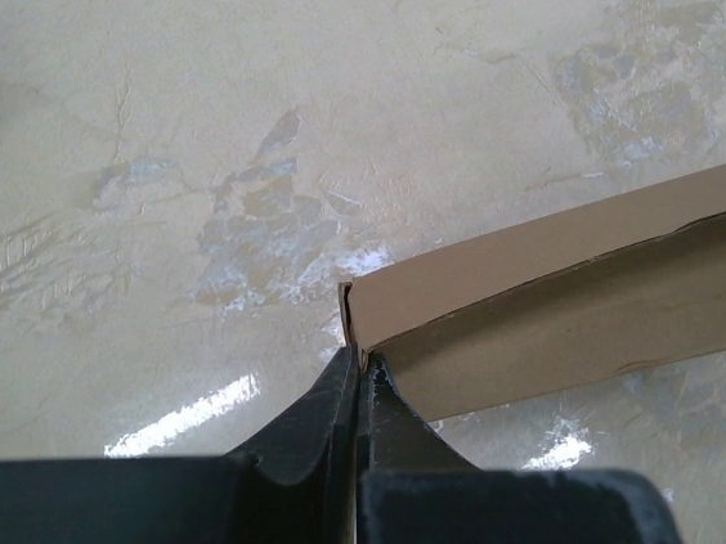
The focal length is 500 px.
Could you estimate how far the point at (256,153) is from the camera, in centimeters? About 27.9 centimeters from the camera.
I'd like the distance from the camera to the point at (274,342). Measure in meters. 0.254 meters from the camera.
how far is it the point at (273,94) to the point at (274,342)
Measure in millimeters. It's about 140 millimeters.
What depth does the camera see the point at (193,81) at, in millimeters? 291 millimeters.
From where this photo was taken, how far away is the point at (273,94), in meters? 0.287 meters from the camera.
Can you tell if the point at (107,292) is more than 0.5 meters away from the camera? no
